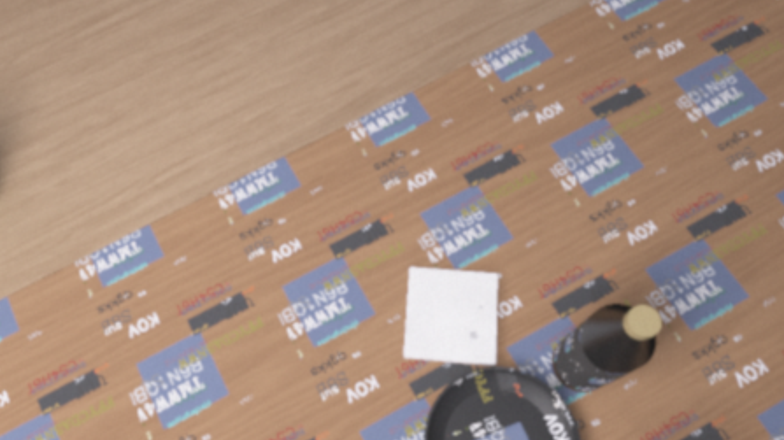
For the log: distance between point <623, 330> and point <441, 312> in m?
0.250
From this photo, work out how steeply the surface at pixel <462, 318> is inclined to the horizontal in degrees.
0
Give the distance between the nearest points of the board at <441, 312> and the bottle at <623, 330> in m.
0.069
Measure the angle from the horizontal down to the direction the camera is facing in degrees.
68
